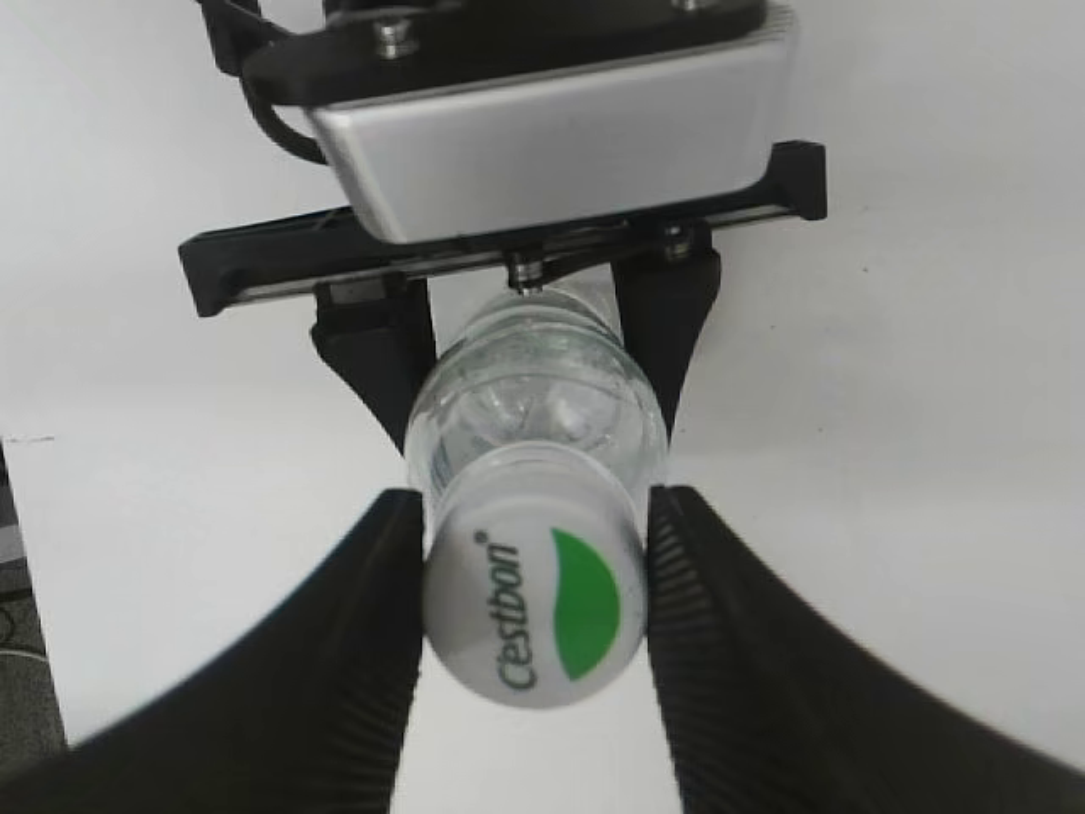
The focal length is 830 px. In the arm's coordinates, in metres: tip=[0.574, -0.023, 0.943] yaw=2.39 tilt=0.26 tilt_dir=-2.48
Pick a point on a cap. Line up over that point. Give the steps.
Cap: at (538, 601)
Spot straight below the gripper: (538, 551)
Offset right in the picture ~ -0.001 m
Offset up in the picture ~ -0.004 m
Picture right, in the arm's axes = (cos(yaw), sin(yaw)) = (cos(2.39), sin(2.39)) = (-0.731, 0.683)
Picture up, in the arm's axes = (-sin(yaw), cos(yaw)) = (-0.683, -0.731)
Move = offset right * picture right + offset up * picture up = -0.001 * (-0.731, 0.683) + (-0.004) * (-0.683, -0.731) = (0.003, 0.002) m
Target = tip + move = (0.574, -0.023) + (0.003, 0.002) = (0.577, -0.021) m
Length of the move = sqrt(0.003**2 + 0.002**2) = 0.004 m
Lined up already (within 0.02 m)? 0.004 < 0.02, so yes
